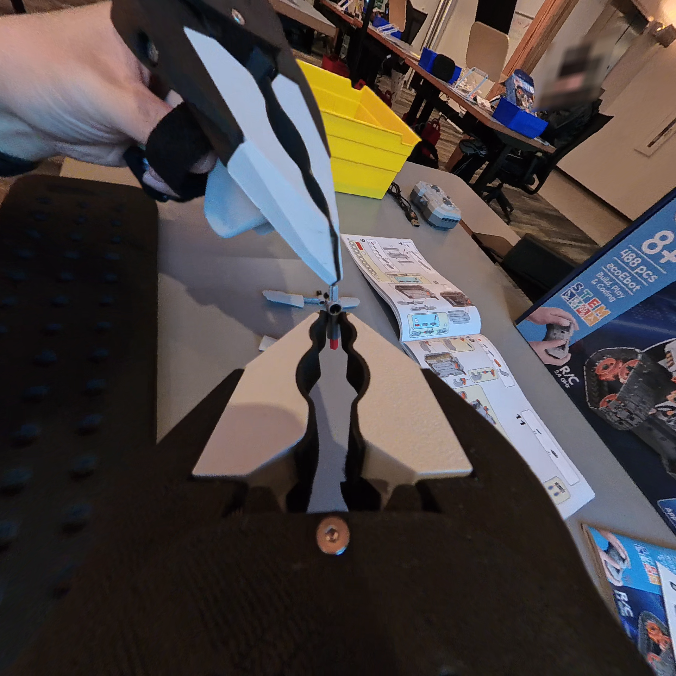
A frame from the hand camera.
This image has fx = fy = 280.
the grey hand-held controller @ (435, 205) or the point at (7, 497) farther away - the grey hand-held controller @ (435, 205)
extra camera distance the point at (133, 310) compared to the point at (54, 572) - 83 millimeters
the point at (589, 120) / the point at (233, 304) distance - 3218 millimeters
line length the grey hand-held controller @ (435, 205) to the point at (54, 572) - 558 millimeters
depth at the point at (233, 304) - 253 millimeters
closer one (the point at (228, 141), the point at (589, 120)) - the point at (228, 141)
